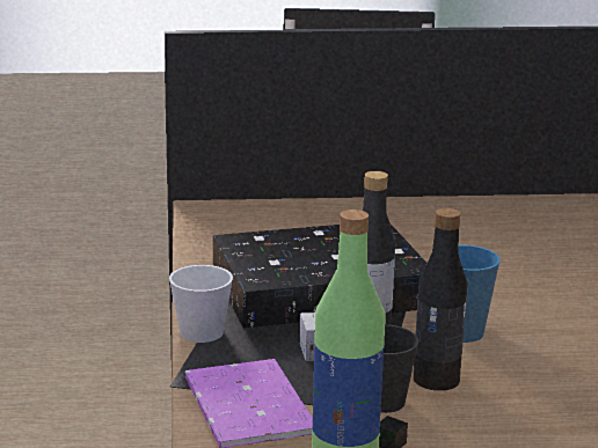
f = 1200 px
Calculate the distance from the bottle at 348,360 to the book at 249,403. 0.22 m
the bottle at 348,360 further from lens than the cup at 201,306 No
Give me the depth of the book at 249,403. 1.47 m
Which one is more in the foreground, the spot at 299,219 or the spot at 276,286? The spot at 276,286
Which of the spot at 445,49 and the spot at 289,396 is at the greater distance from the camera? The spot at 445,49
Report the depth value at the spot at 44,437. 2.84 m
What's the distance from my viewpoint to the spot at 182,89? 2.07 m
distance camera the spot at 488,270 1.61 m
